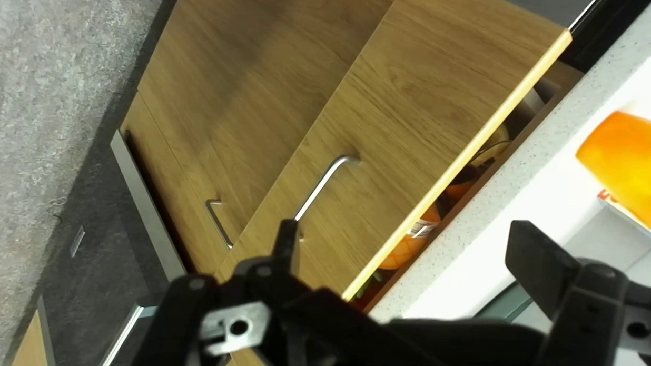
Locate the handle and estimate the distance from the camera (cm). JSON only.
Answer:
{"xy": [317, 190], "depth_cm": 35.3}

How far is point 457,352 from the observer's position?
0.282ft

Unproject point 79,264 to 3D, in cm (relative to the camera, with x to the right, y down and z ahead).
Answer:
(-56.9, 18.8, 89.2)

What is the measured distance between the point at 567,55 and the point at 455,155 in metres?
0.139

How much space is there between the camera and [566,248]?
2.523 feet

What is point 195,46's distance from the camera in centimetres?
72.0

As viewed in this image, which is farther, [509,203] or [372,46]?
[372,46]

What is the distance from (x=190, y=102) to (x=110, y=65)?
388mm

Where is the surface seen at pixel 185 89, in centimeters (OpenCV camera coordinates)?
(-26.2, -17.6, 72.5)

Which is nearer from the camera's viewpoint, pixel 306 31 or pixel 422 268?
pixel 422 268

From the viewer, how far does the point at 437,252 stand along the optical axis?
0.363 metres

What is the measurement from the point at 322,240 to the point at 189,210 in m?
0.376

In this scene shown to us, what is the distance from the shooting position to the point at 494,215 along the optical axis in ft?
1.096

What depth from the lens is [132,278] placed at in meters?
0.724

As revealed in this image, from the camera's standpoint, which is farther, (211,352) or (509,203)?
(509,203)

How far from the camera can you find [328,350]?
0.271ft

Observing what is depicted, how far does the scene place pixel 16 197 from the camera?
1.024m

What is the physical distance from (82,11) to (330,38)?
651 mm
